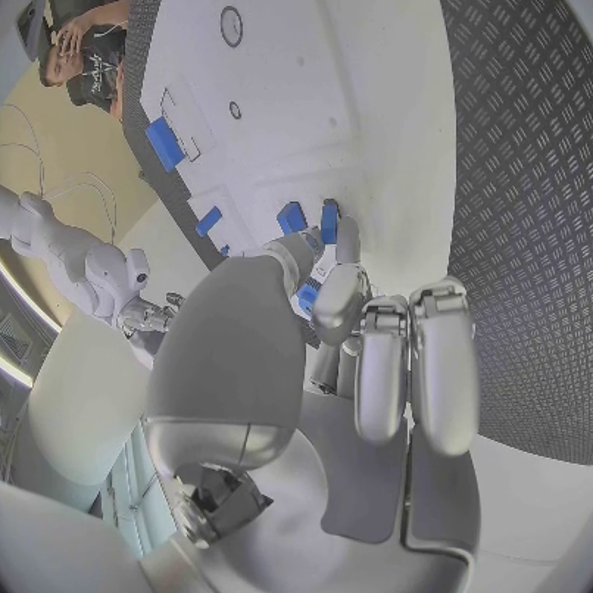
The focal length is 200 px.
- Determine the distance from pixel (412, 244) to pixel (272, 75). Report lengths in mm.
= 118
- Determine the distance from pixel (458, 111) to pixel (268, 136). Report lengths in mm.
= 115
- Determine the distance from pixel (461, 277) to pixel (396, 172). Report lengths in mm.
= 75
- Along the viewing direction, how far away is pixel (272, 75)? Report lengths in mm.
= 85
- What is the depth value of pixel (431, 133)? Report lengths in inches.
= 2.6
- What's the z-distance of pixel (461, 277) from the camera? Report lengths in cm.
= 10.8
